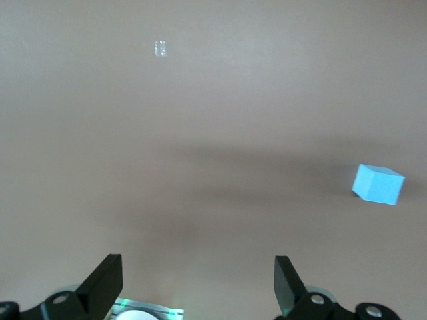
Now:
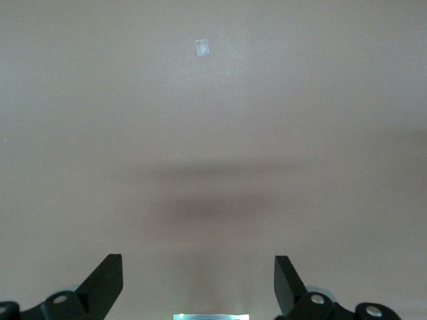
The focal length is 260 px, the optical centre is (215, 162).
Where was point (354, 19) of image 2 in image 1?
[315, 39]
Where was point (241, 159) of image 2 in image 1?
[188, 162]
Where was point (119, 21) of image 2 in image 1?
[83, 12]
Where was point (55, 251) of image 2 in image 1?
[11, 221]
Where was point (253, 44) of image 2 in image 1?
[210, 51]
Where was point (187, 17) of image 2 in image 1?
[148, 16]
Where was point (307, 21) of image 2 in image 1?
[267, 36]
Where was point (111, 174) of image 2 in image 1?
[66, 157]
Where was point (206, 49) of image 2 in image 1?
[164, 51]
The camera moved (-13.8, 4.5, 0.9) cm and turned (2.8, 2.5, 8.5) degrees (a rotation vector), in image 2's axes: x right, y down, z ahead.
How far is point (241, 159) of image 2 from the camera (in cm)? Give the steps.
Match in image 1: (188, 162)
Lens distortion: small
Without the rotation = (188, 162) rotated by (-2.8, -2.5, -8.5) degrees = (178, 180)
Disparity in x = 178 - 241 = -63 px
Pixels from centre = 178 - 215 = -37 px
Depth = (focal length × move right - pixels from centre × move ahead) / disparity = (260 × (-13.8) - (-37) × 0.9) / (-63) = (-3588 - (-33.3)) / (-63) = -3554.7 / (-63) = 56.4 cm
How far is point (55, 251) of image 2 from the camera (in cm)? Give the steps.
Match in image 1: (11, 221)
Lens distortion: small
Without the rotation = (11, 221) rotated by (-2.8, -2.5, -8.5) degrees = (1, 269)
Disparity in x = 1 - 55 = -54 px
Pixels from centre = 1 - 215 = -214 px
Depth = (focal length × move right - pixels from centre × move ahead) / disparity = (260 × (-13.8) - (-214) × 0.9) / (-54) = (-3588 - (-192.6)) / (-54) = -3395.4 / (-54) = 62.9 cm
